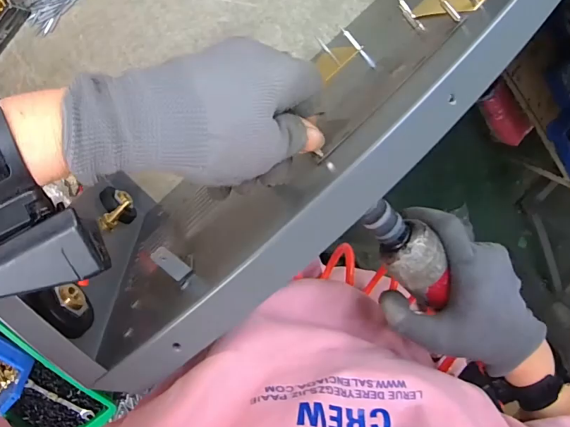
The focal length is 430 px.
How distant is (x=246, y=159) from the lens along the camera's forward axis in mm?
184

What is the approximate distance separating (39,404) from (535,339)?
0.619 meters

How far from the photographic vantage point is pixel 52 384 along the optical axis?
49.7cm

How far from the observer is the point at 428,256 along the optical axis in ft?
0.883

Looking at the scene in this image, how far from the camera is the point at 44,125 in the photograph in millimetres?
138

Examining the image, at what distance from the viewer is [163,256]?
248 millimetres

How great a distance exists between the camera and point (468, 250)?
0.272 meters

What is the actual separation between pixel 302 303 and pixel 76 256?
0.697 ft

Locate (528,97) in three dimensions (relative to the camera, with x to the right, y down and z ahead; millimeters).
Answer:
(692, -295, 1045)

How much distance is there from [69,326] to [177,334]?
0.260 ft

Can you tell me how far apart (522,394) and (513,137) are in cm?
115.9

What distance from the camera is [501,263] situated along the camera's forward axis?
28.3 centimetres

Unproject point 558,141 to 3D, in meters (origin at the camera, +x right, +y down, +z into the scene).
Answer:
(0.822, -0.180, 1.094)

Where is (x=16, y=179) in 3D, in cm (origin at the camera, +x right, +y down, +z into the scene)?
(-10.2, -1.0, 14.2)

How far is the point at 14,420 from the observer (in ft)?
1.667

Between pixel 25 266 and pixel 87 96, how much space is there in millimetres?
74

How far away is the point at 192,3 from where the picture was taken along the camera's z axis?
44.5 cm
